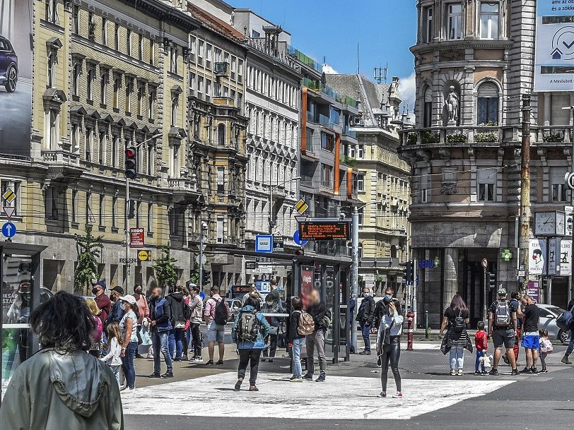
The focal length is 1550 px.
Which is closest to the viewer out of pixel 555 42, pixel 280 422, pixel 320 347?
pixel 280 422

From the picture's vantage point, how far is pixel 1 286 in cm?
1856

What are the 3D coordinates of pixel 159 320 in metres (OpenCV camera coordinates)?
(-2.58, 2.13, 31.38)

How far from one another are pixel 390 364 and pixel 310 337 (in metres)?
3.38

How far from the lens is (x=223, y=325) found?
33376 mm

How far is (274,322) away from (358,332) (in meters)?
18.3

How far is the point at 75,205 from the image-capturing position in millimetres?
77036

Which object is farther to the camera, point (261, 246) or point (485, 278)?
point (485, 278)

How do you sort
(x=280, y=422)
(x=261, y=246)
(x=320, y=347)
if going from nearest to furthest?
(x=280, y=422)
(x=320, y=347)
(x=261, y=246)

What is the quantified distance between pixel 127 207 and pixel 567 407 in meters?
51.6

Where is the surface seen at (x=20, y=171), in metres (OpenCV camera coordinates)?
(-12.10, -1.95, 71.01)

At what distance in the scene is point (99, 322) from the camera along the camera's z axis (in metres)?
24.7

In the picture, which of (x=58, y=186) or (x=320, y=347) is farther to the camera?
(x=58, y=186)

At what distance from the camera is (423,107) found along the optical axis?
73123 mm

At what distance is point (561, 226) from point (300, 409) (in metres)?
32.4

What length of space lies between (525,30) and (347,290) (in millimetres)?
32683

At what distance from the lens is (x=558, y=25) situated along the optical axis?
220 ft

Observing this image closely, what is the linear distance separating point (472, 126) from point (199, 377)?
4262 cm

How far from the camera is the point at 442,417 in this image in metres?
21.0

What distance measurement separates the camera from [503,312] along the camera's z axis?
31.7 m

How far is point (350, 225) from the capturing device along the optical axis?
39860mm

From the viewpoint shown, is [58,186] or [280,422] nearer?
[280,422]

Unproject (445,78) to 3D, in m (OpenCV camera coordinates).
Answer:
(7.35, -6.34, 71.70)
